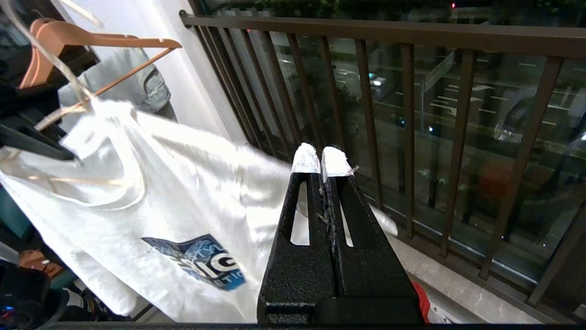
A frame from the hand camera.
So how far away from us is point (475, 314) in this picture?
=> 86.6 cm
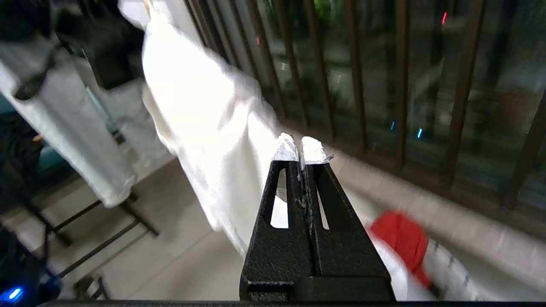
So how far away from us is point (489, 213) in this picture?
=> 62.3 cm
